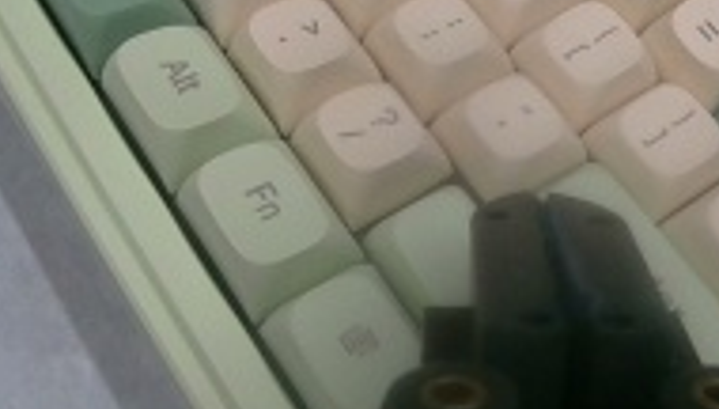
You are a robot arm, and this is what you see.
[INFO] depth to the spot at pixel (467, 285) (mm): 97
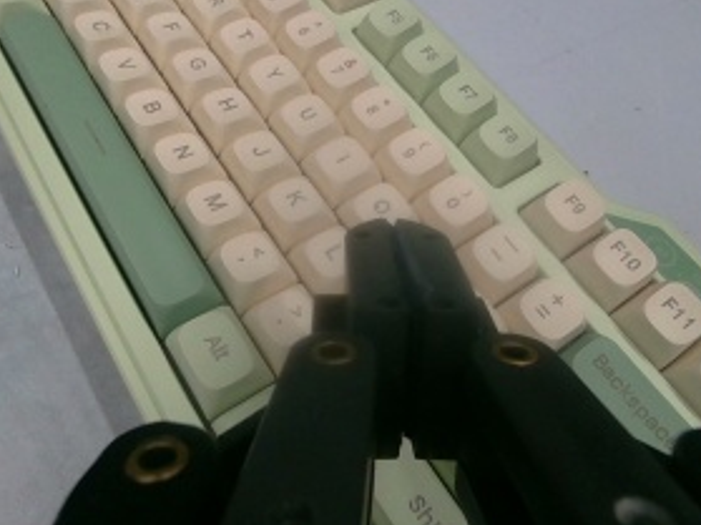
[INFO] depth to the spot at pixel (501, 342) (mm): 74
